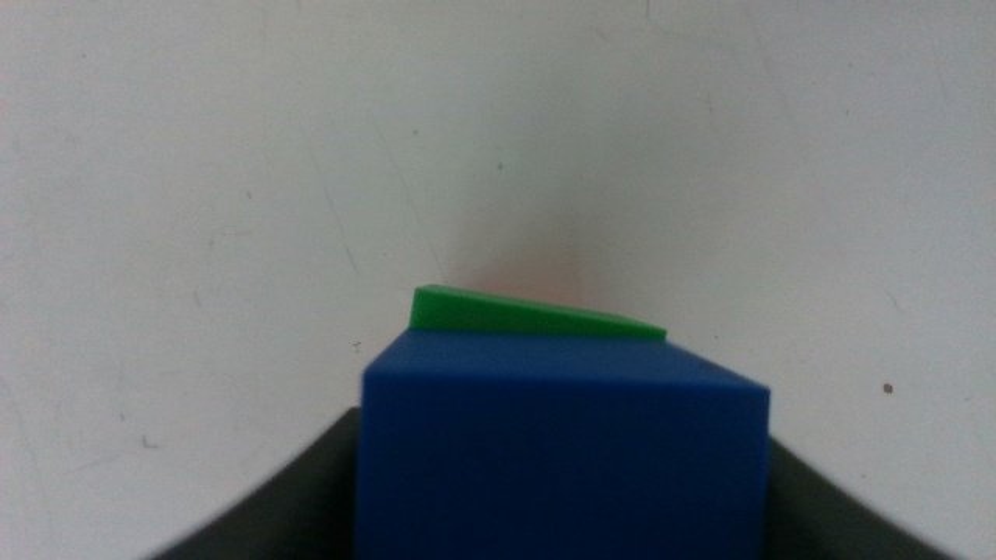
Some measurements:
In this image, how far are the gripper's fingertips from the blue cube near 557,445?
2.7 cm.

